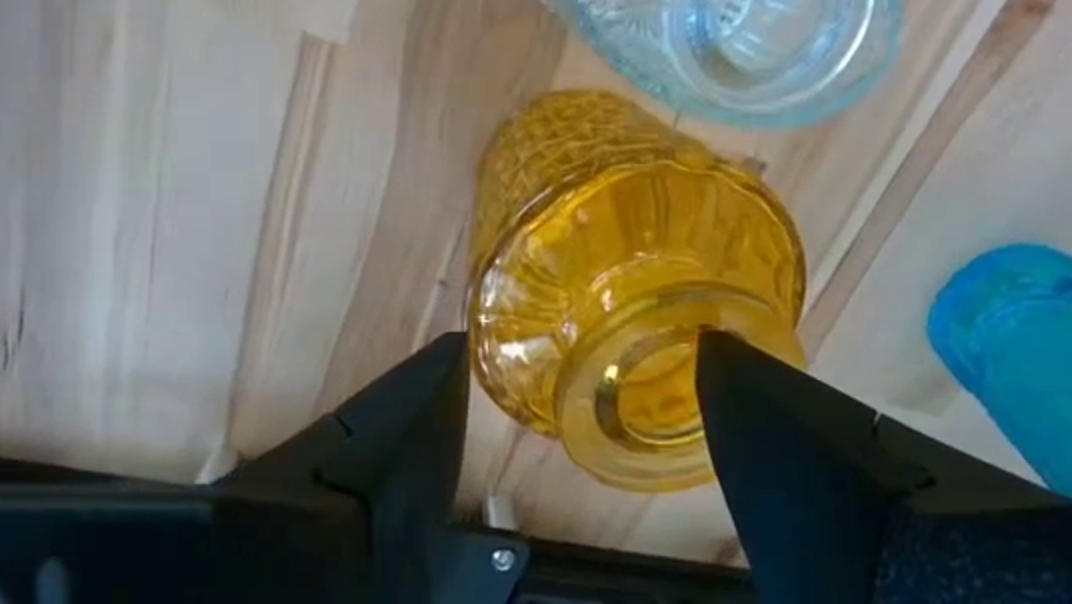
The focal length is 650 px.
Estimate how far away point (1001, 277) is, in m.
0.222
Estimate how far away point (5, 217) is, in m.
0.183
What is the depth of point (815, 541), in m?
0.071
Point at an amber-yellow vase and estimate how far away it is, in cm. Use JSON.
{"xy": [639, 245], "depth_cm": 11.5}
